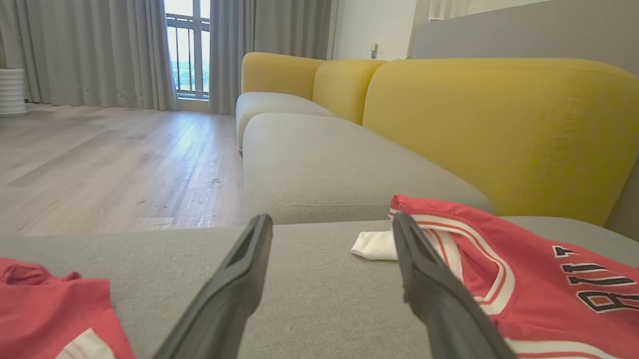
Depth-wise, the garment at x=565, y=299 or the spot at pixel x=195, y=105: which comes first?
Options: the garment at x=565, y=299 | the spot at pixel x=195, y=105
the garment at x=565, y=299
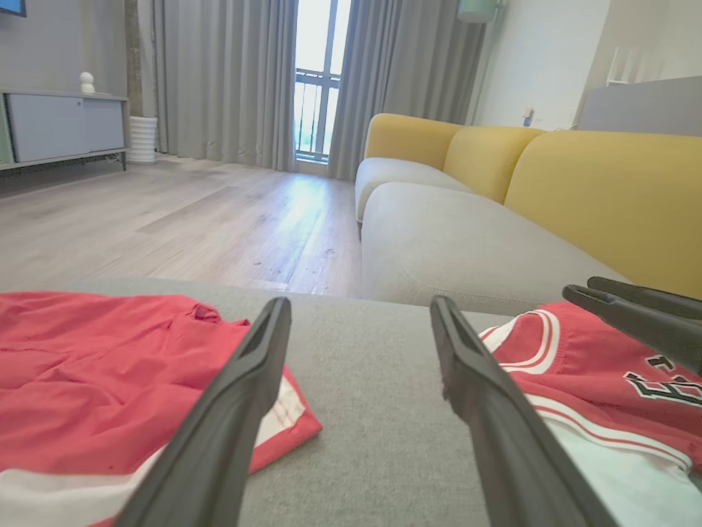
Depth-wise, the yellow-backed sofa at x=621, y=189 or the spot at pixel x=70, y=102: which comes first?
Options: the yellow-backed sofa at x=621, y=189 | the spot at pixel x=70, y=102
the yellow-backed sofa at x=621, y=189
